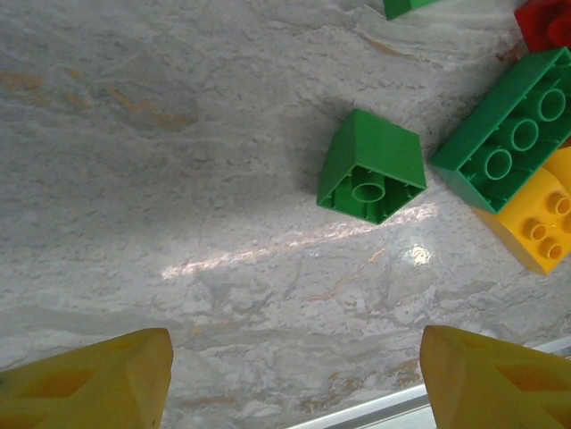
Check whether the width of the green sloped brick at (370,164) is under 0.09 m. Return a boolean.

True

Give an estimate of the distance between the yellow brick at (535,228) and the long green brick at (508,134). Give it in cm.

Roughly 4.9 cm in a straight line.

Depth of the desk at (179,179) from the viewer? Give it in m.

Its depth is about 0.143 m.

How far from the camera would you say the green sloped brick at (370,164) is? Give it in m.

Roughly 0.124 m from the viewpoint.

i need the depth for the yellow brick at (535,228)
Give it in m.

The yellow brick at (535,228) sits about 0.160 m away.

